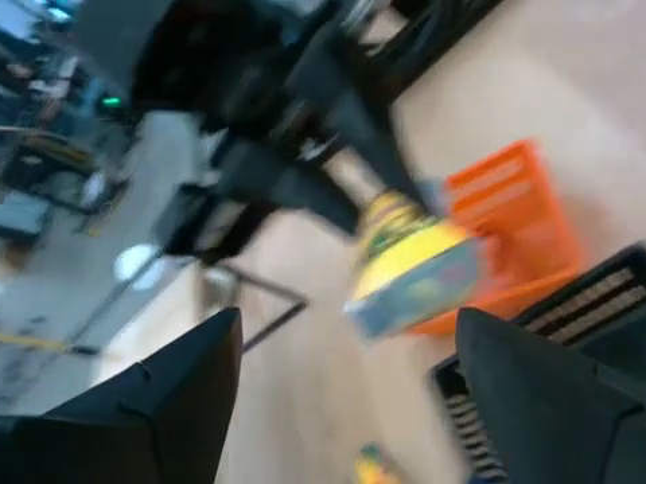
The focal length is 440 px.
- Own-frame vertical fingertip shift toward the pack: up
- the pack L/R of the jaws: right
